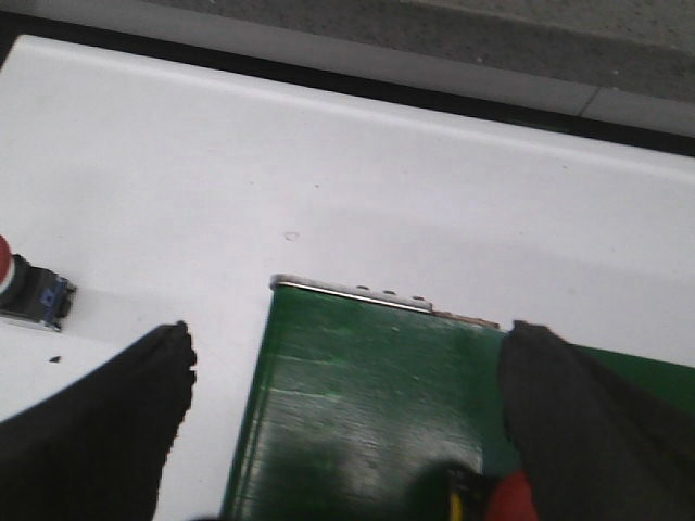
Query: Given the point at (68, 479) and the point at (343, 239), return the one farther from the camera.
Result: The more distant is the point at (343, 239).
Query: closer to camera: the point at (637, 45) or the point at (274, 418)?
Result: The point at (274, 418) sits closer.
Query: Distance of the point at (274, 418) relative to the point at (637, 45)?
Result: I'd say 0.271 m.
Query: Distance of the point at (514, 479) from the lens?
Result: Roughly 0.207 m.
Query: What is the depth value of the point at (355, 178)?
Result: About 0.361 m.
